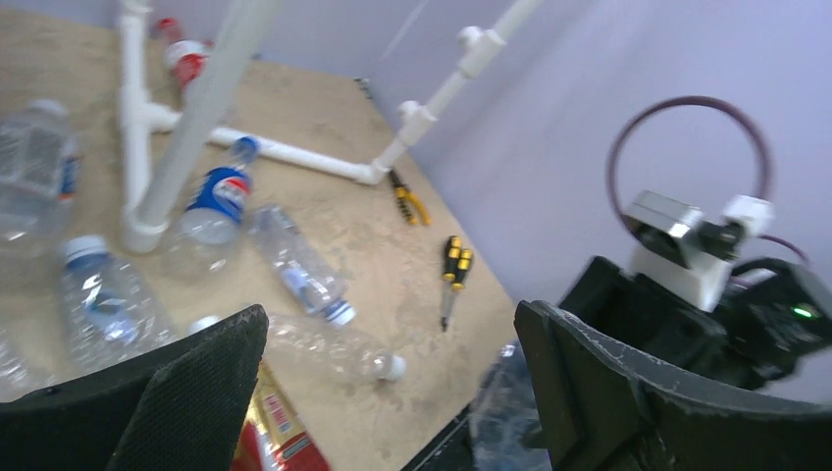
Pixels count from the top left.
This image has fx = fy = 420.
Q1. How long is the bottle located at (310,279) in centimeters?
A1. 18.2 centimetres.

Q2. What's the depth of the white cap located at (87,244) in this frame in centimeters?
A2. 36.7 centimetres.

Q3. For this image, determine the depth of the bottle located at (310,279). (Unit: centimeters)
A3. 51.3 centimetres.

